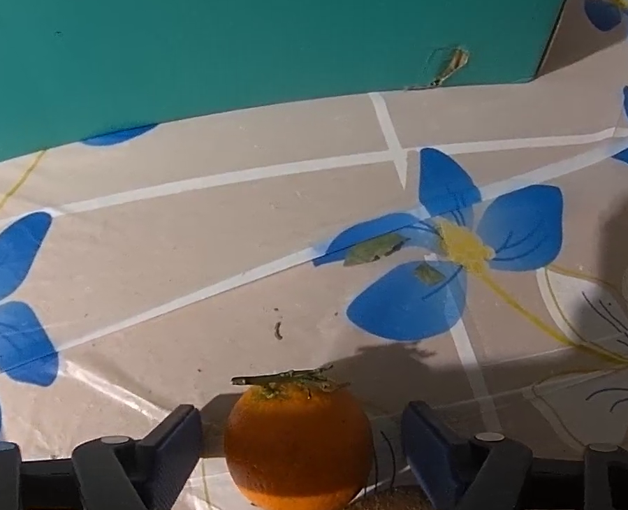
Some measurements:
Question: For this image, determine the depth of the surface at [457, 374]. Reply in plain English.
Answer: I'd say 6.7 inches.

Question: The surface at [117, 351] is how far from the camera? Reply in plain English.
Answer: It's roughly 6.8 inches from the lens.

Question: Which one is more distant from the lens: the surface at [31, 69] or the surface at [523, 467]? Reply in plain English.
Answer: The surface at [31, 69].

